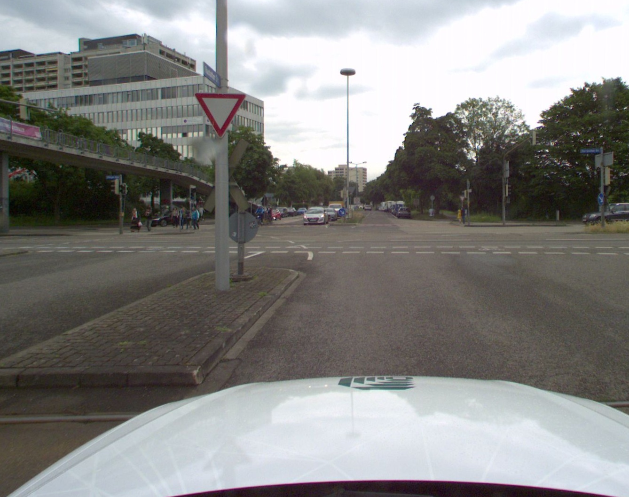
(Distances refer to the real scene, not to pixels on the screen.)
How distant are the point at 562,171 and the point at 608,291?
39877 millimetres

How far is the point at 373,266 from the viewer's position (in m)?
10.1

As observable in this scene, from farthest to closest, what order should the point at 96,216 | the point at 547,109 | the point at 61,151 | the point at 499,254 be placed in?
1. the point at 96,216
2. the point at 547,109
3. the point at 61,151
4. the point at 499,254

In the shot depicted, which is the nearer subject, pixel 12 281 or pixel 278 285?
pixel 278 285

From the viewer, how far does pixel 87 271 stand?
431 inches

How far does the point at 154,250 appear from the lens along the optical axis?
16023mm

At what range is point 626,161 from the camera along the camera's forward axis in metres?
37.1

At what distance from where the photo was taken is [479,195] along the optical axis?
57565 mm

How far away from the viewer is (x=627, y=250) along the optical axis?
11989 mm

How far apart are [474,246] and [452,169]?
41.3 metres

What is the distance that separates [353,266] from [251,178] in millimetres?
33610

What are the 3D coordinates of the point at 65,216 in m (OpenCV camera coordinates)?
(-27.26, -3.77, 54.56)

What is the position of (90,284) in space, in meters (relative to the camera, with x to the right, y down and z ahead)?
(-4.04, 0.61, 9.06)

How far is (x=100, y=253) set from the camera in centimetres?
1449

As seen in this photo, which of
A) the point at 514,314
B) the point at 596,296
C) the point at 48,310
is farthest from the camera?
the point at 48,310

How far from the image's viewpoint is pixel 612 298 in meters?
6.36

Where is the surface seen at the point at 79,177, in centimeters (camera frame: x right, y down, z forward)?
(-2097, -657, 4391)

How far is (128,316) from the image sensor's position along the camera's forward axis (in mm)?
6302

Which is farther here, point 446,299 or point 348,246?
point 348,246

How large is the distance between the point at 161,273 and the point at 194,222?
25327 mm

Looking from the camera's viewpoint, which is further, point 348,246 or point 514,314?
point 348,246

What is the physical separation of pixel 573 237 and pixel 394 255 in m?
10.1

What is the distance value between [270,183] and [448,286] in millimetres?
36188
